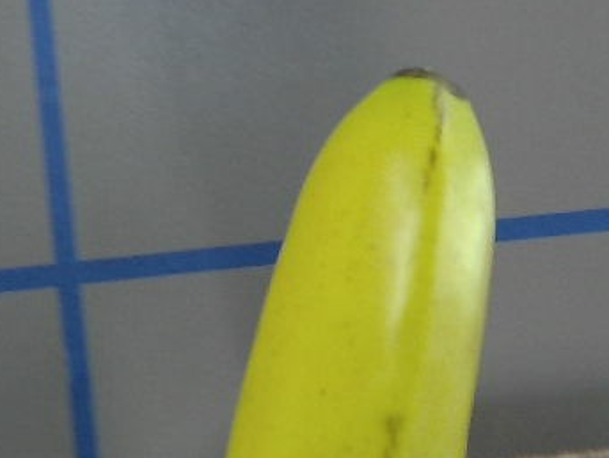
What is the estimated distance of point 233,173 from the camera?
1.191 ft

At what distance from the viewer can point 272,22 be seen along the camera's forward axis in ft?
1.230

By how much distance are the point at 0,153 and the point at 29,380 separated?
0.101 m

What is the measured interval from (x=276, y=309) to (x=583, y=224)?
0.854ft

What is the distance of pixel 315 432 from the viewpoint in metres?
0.130

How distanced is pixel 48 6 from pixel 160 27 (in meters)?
0.051

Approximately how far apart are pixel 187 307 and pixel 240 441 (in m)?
0.220

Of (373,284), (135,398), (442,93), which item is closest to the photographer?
(373,284)

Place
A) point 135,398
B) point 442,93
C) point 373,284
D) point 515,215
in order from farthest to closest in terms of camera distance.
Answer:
point 515,215 > point 135,398 > point 442,93 > point 373,284

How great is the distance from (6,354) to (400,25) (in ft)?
0.745

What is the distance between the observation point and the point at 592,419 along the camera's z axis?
358 millimetres

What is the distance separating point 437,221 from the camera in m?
0.143

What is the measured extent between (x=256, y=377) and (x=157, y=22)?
265mm

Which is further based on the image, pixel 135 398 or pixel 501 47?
pixel 501 47

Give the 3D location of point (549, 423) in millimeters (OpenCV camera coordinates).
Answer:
(105, 84, 357)

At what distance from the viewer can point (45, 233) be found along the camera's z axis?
1.157 ft

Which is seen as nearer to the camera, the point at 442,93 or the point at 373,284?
the point at 373,284

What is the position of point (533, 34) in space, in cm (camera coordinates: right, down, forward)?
(10.2, -8.7, 38.4)

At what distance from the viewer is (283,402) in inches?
5.29

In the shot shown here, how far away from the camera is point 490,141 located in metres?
0.375

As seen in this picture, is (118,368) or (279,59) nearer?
(118,368)

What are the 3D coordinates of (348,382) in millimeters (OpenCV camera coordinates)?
(7, 25, 132)

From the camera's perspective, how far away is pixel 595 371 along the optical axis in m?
0.362
